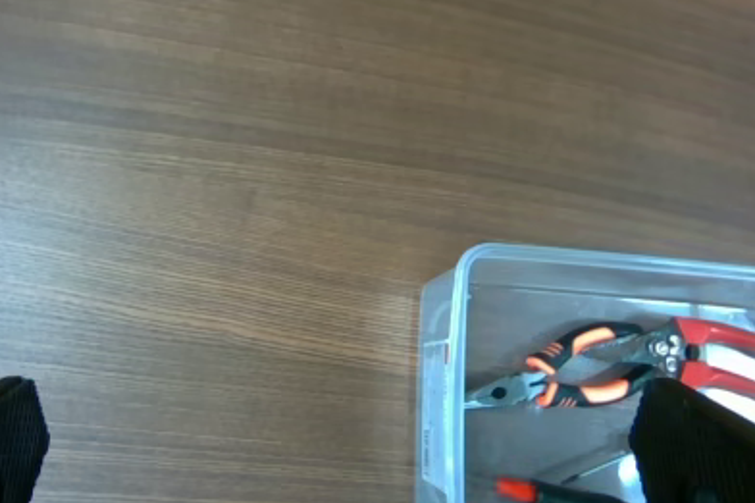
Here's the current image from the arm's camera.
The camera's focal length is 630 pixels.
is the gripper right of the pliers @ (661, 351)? nope
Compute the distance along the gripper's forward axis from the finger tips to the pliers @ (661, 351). Looks like 27.0cm.
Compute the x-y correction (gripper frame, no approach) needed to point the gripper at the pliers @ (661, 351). Shift 22.1cm right and 22.3cm down.
